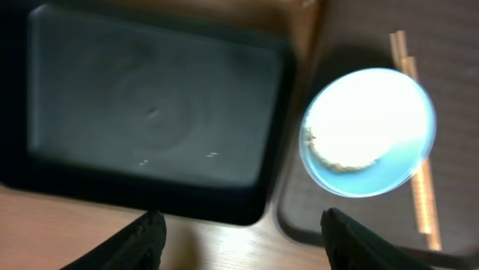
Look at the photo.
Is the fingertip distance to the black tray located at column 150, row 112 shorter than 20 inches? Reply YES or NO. YES
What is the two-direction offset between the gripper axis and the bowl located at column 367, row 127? right by 5.2 inches, down by 1.3 inches
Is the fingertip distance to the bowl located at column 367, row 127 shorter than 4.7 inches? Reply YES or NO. NO
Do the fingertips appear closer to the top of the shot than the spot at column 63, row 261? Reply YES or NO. YES
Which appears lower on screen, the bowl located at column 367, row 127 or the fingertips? the fingertips
